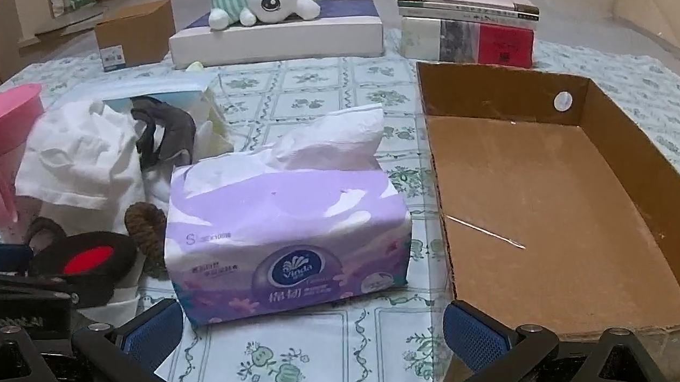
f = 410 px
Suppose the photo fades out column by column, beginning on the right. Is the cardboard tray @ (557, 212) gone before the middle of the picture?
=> Yes
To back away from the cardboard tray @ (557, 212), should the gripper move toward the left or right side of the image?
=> Left
